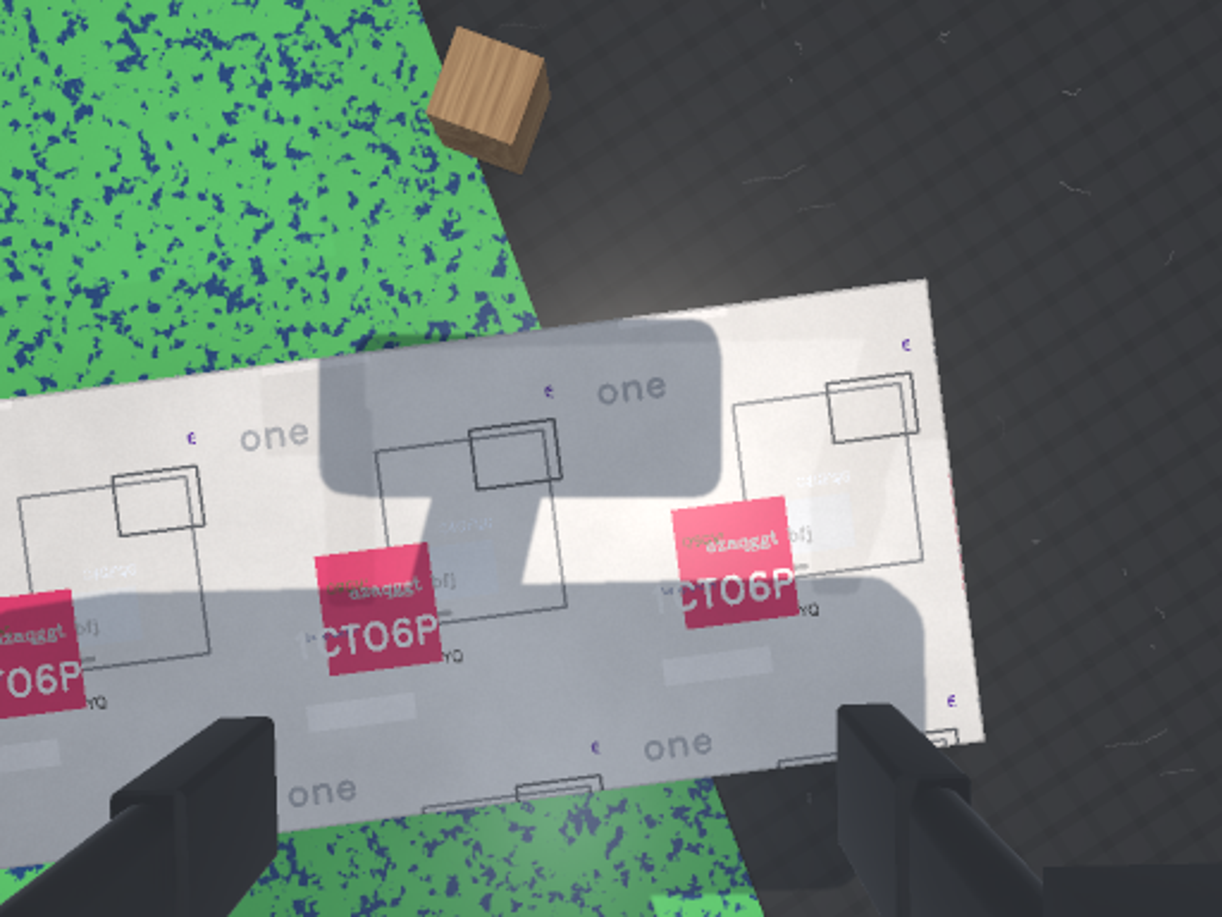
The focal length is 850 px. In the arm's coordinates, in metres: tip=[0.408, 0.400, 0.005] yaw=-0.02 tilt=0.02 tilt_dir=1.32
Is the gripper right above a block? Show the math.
Block: at (490, 101)
Going straight down, the gripper lands at: (572, 685)
Error right in the image ~ -0.020 m
Error up in the image ~ 0.144 m
Image right, in the arm's axes = (cos(yaw), sin(yaw)) = (cos(-0.02), sin(-0.02)) = (1.000, -0.020)
Image up, in the arm's axes = (-sin(yaw), cos(yaw)) = (0.020, 1.000)
Move = error right * image right + error up * image up = -0.020 * (1.000, -0.020) + 0.144 * (0.020, 1.000) = (-0.017, 0.144) m
Target = tip + move = (0.408, 0.400) + (-0.017, 0.144) = (0.391, 0.544) m
Distance to move = sqrt((-0.017)**2 + 0.144**2) = 0.145 m
Lined up (within 0.02 m)? 0.145 >= 0.02, so no
